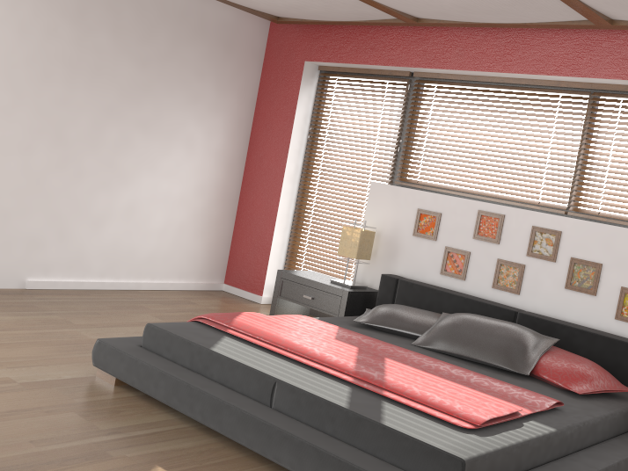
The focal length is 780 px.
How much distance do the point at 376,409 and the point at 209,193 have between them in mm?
3926

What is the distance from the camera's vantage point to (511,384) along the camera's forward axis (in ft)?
12.4

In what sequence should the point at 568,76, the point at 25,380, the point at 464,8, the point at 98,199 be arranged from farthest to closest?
the point at 98,199
the point at 568,76
the point at 464,8
the point at 25,380

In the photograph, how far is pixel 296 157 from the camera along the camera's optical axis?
671cm

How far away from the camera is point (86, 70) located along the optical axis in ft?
18.5

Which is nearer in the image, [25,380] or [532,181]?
[25,380]

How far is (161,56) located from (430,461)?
14.1ft

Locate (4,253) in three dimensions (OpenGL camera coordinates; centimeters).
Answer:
(-214, -12, -545)

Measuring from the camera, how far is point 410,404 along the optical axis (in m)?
3.20

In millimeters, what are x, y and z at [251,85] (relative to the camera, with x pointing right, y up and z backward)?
(-545, 1319, -6837)

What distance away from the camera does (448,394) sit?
3.33 meters

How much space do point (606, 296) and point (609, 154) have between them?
0.96 m

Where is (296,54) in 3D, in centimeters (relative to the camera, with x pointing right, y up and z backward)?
(-15, 155, -662)

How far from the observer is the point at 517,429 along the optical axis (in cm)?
319

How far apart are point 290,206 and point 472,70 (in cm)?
206

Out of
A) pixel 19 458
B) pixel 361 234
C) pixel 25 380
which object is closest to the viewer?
pixel 19 458

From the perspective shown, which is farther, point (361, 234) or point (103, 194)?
point (103, 194)

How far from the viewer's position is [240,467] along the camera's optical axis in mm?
3083

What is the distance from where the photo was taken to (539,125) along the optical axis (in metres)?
5.33

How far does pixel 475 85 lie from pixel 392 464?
3.51 metres

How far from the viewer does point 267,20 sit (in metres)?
6.83

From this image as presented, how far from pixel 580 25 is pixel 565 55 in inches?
14.1

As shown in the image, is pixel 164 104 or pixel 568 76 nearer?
pixel 568 76
